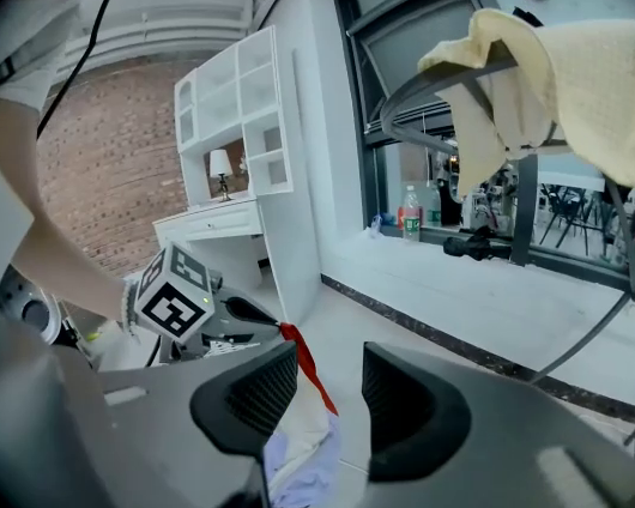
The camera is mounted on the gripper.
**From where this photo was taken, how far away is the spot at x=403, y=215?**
Estimated at 101.3 cm.

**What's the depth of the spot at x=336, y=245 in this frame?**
The camera is 118.0 cm from the spot at x=336, y=245.

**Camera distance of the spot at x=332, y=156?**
I'd say 99.2 cm.

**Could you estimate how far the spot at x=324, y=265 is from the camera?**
About 138.3 cm from the camera.

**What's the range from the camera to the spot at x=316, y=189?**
Its depth is about 116.9 cm.

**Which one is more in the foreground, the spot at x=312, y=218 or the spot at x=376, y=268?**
The spot at x=376, y=268 is closer to the camera.

